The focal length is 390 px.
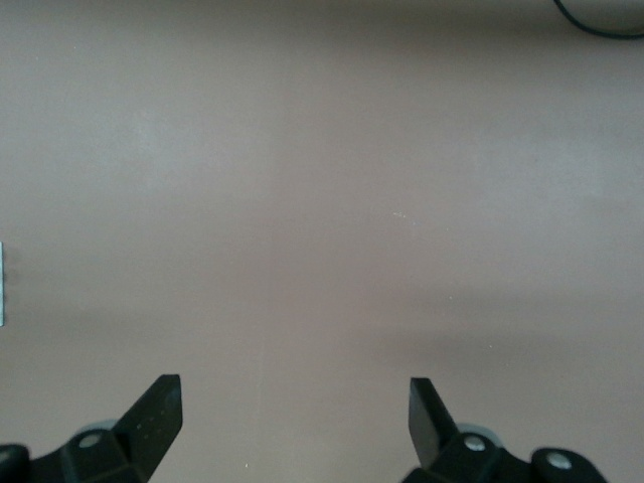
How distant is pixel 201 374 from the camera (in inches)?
23.55

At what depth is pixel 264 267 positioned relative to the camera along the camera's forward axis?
0.58m

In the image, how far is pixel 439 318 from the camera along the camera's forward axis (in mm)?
595

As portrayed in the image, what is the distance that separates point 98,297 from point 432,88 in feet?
1.92

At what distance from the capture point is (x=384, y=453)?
614mm

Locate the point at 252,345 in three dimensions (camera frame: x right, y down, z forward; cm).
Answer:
(-11.1, 15.7, 59.5)

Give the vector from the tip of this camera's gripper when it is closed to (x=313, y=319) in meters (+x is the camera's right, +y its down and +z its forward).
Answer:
(-0.006, 0.056, 0.428)

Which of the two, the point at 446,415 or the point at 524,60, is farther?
the point at 524,60

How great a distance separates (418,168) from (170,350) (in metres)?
0.46

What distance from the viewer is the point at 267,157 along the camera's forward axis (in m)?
0.57

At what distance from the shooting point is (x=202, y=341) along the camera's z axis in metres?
0.59

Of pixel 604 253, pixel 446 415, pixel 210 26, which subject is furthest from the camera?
pixel 604 253

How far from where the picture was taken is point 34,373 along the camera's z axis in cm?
59.3

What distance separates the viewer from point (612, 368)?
0.60 m

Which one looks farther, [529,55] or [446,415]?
[529,55]

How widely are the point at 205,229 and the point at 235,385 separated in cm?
24.5

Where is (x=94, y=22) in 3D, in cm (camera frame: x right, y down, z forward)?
(-32.7, -31.3, 54.7)

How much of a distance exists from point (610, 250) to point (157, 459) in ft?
2.22

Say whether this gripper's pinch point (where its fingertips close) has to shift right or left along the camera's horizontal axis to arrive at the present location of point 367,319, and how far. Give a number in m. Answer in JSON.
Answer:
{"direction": "right", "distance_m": 0.077}

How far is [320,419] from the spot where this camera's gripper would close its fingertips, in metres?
0.49

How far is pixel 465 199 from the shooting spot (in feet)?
1.90

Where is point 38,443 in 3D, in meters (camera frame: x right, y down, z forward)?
(-0.446, 0.313, 0.603)

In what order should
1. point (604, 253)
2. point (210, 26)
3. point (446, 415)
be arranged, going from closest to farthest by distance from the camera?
point (446, 415) < point (210, 26) < point (604, 253)

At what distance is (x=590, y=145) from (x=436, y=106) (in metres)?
0.24

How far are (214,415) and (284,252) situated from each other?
0.28 m

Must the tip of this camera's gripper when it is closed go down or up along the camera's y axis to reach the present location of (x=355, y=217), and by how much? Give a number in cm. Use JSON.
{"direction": "up", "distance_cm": 9.7}
